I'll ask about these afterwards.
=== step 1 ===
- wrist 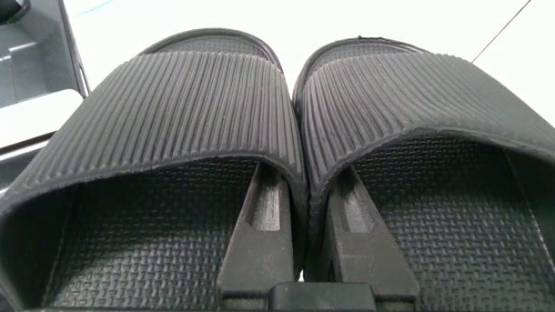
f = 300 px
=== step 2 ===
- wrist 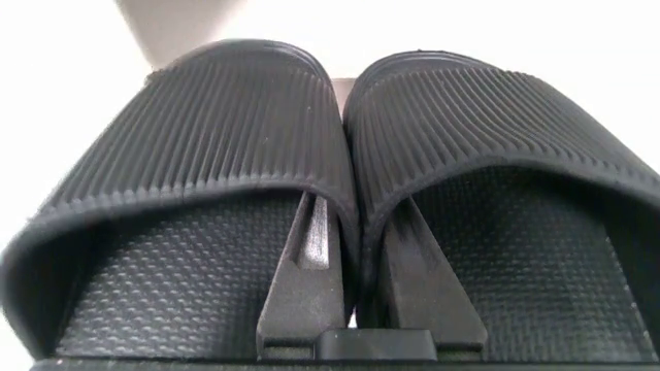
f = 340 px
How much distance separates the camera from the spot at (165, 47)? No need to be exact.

around 13 inches

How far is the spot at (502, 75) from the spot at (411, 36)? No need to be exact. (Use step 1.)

around 5 inches

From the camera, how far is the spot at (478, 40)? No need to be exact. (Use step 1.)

around 16 inches

